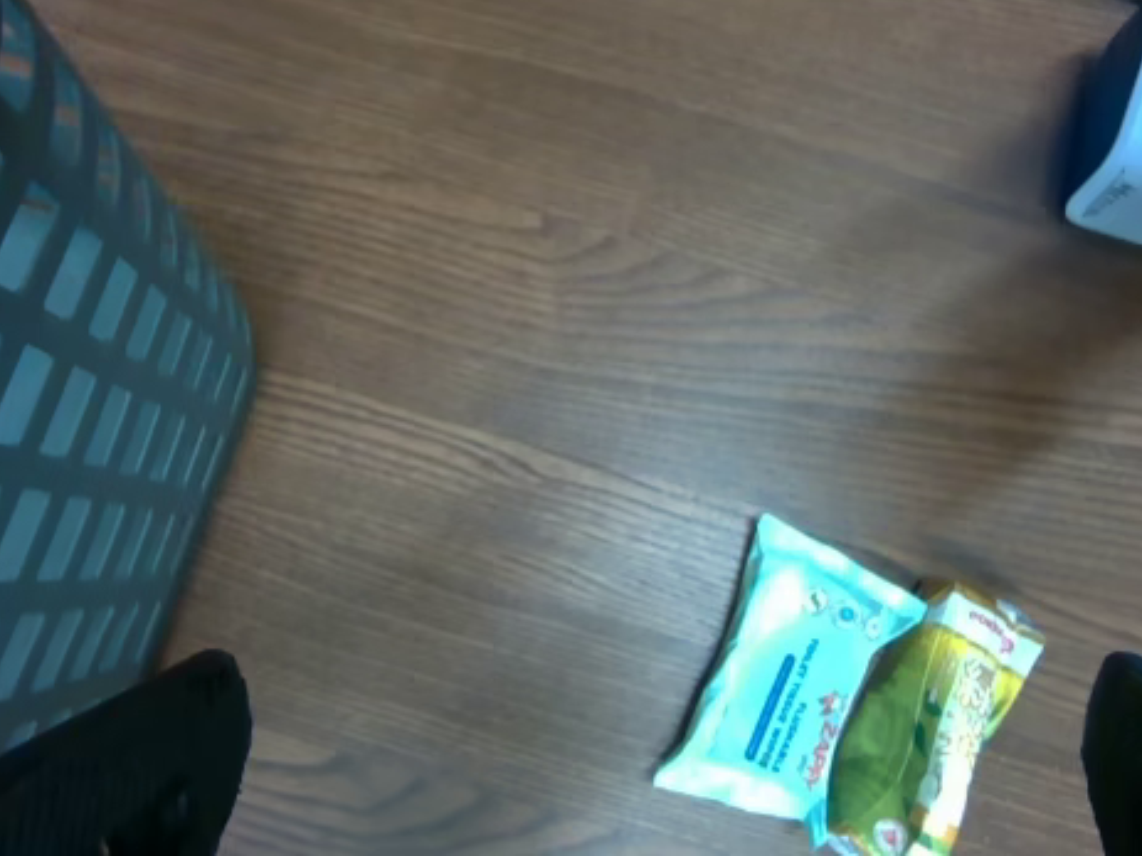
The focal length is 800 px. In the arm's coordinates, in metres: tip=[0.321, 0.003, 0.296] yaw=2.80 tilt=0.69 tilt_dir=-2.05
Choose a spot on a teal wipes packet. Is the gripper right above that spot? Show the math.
Teal wipes packet: at (817, 613)
Where the gripper would land: (580, 625)
Offset right in the image ≈ 0.109 m
Offset up in the image ≈ 0.007 m
Image right, in the arm's axes = (cos(yaw), sin(yaw)) = (cos(2.80), sin(2.80)) = (-0.942, 0.335)
Image up, in the arm's axes = (-sin(yaw), cos(yaw)) = (-0.335, -0.942)
Move = offset right · image right + offset up · image up = 0.109 · (-0.942, 0.335) + 0.007 · (-0.335, -0.942) = (-0.105, 0.030) m
New position = tip + move = (0.321, 0.003) + (-0.105, 0.030) = (0.216, 0.033) m
Length of the move = √((-0.105)² + 0.030²) = 0.109 m
Lined up (within 0.02 m)? 0.109 ≥ 0.02, so no
